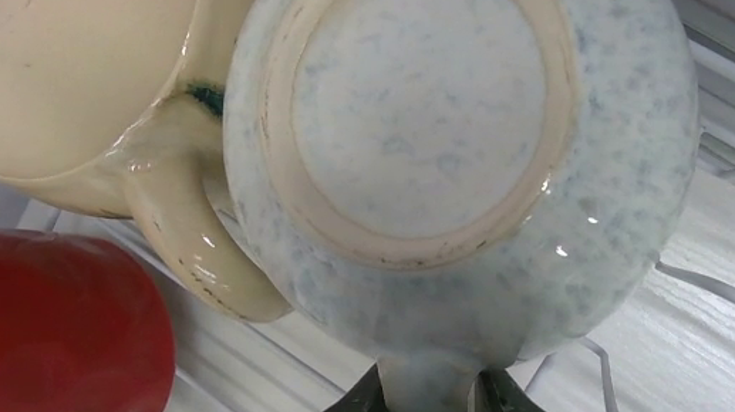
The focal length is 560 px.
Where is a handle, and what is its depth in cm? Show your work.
Position in the image: (171, 208)
Opposite edges: (157, 161), (242, 319)
Apparent size = sqrt((242 - 157)^2 + (319 - 161)^2) = 179 px
Real size ≈ 4.1 cm
Distance from the camera = focal length * real size / apparent size = 560 * 4.1 / 179 = 12.8 cm
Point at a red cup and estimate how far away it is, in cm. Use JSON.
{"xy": [86, 348], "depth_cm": 16.6}
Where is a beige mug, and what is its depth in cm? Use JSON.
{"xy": [117, 33], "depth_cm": 11.0}
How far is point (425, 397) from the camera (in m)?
0.106
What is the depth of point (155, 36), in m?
0.111
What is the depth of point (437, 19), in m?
0.079
